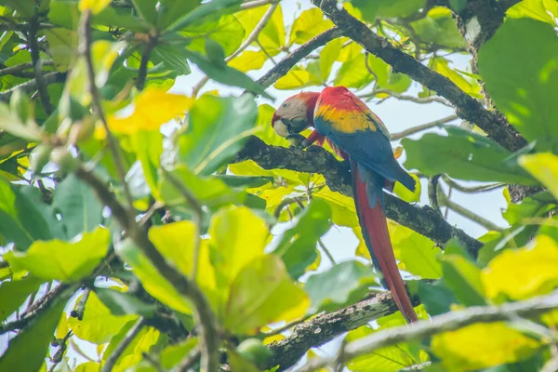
The sunlit leaf at (463, 157) is further than the spot at (219, 285) by how much? About 0.28 m
Check: the yellow leaf at (62, 257) nearer than 4 m to camera? Yep
How far back from the lens is the spot at (510, 282)? About 1.50 m
Nearer to camera: the spot at (545, 200), or the thin twig at (98, 103)? The thin twig at (98, 103)
Tell me if the spot at (429, 265) is beyond 1 m from the camera. Yep
Please compute the straight-line distance between the sunlit leaf at (463, 157) and the thin twig at (98, 103). About 0.84 m
